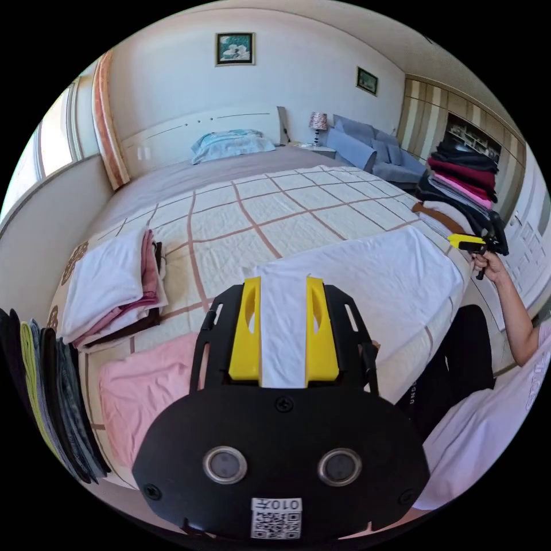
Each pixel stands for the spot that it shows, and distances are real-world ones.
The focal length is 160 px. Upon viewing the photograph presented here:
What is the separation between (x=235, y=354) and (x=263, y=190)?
73.7cm

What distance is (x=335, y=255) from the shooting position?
0.39 m

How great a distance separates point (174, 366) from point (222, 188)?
2.529 feet

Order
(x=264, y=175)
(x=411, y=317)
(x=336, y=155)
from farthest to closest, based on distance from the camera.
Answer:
(x=336, y=155)
(x=264, y=175)
(x=411, y=317)

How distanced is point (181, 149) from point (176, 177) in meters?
0.88

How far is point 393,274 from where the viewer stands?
0.35 metres

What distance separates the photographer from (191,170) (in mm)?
1019

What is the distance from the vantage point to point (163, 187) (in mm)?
828

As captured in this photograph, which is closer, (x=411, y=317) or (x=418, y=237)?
(x=411, y=317)

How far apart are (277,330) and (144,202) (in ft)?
3.51

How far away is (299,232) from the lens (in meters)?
0.46

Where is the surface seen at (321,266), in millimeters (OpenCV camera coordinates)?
(106, -34, 373)

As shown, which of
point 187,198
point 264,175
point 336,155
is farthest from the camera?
point 336,155

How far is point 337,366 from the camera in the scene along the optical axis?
6.3 centimetres

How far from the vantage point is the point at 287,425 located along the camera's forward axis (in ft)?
0.13

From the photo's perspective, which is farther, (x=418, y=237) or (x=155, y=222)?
(x=155, y=222)

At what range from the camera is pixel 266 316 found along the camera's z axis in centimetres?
30.0

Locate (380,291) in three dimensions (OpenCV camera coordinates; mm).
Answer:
(235, 25, 319)

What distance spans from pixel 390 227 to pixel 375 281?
0.33m

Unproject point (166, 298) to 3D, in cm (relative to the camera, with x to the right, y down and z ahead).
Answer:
(-23.5, 3.8, 29.5)

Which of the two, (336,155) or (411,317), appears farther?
(336,155)

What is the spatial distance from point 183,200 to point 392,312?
0.90 m

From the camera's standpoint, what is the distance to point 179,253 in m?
0.41
